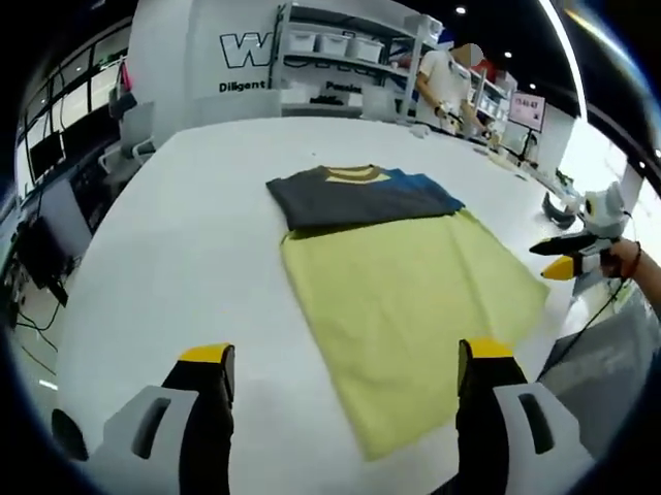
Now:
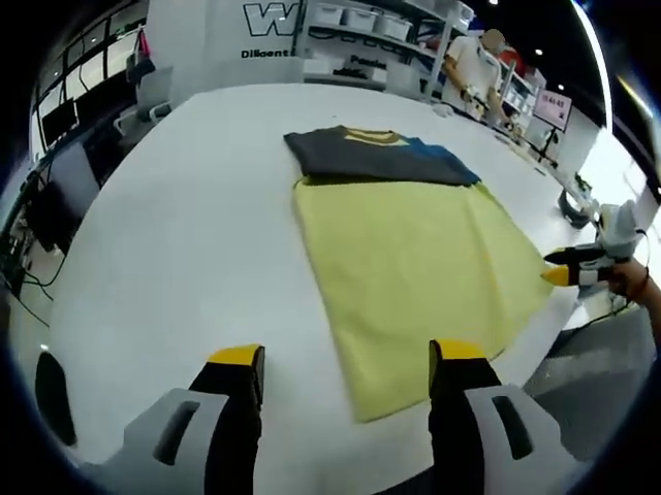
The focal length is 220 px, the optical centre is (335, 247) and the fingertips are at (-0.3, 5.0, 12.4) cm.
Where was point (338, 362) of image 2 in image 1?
[342, 410]
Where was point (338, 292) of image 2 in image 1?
[336, 348]
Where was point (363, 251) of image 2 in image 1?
[355, 304]
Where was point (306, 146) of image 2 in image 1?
[290, 196]
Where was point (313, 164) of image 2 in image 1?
[298, 217]
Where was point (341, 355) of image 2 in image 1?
[344, 405]
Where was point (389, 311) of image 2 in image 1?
[386, 360]
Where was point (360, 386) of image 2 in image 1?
[365, 431]
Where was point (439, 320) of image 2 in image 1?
[433, 359]
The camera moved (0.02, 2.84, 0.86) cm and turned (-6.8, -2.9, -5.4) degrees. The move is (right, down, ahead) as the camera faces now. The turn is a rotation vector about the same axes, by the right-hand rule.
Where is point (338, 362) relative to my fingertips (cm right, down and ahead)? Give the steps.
In image 1: (342, 410)
Lens distortion: too large to triangulate
Depth by eye: about 13.2 cm
Right of the camera: about 0.2 cm
Down from the camera: about 7.7 cm
Offset = (right, down, depth) - fingertips = (0.2, 7.7, 13.2) - (-0.3, 5.0, 12.4) = (0.5, 2.7, 0.8) cm
Would closing now pinch that exact spot? no
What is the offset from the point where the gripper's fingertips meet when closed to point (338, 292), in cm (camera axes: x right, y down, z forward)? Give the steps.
In image 1: (336, 348)
Lens distortion: too large to triangulate
Depth by eye: about 16.7 cm
Right of the camera = (x - centre x) * depth / focal length = (338 - 335) * 16.7 / 220 = 0.2 cm
Down from the camera = (y - centre y) * depth / focal length = (292 - 247) * 16.7 / 220 = 3.4 cm
Offset = (right, down, depth) - fingertips = (0.2, 3.4, 16.7) - (-0.3, 5.0, 12.4) = (0.5, -1.6, 4.3) cm
Would closing now pinch that exact spot? no
